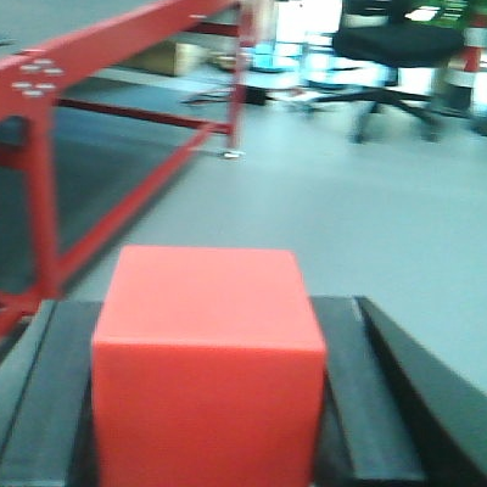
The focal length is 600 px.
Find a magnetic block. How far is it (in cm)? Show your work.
Location: (210, 352)
Edges: (93, 366), (324, 366)
Size in pixels = 324 - 93 = 231 px
Physical size: about 3.5 cm
Distance = focal length * physical size / size in pixels = 600 * 3.5 / 231 = 9.1 cm
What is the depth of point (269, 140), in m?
2.817
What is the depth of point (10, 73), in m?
1.027
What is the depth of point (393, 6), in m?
2.978
